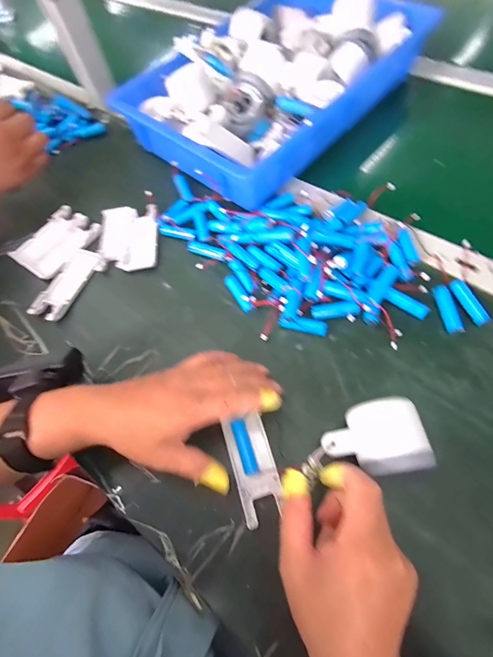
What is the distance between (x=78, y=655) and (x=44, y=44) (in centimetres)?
128.5

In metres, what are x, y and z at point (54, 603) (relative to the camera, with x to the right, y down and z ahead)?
(-0.130, 0.187, 0.215)

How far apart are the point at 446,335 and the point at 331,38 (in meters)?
0.476

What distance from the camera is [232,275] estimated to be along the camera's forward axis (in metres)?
0.386

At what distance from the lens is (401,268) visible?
0.362m

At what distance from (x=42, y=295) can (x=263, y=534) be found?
37.4 cm

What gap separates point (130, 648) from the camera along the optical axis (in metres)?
0.218

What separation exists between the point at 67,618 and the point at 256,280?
0.332 meters

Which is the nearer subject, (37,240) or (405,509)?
(405,509)

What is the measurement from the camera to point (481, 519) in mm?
272

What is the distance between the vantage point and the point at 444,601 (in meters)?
0.240

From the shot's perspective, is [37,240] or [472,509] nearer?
[472,509]

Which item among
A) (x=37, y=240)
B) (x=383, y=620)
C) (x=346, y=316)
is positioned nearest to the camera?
(x=383, y=620)

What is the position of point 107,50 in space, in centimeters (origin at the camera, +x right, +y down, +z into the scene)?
(-66.6, -132.9, 151.9)

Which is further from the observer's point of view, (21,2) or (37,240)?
(21,2)

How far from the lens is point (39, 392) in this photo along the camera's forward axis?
28.4 cm

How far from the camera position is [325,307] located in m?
0.354

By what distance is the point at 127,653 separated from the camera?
0.215m

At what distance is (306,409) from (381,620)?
0.159 m

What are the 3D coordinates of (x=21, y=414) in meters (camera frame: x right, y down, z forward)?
(-0.189, 0.072, 0.266)

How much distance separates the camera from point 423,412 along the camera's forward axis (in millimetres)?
305

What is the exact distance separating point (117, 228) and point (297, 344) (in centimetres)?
29.7

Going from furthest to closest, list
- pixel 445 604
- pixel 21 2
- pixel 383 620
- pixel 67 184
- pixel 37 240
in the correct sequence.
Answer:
pixel 21 2, pixel 67 184, pixel 37 240, pixel 445 604, pixel 383 620
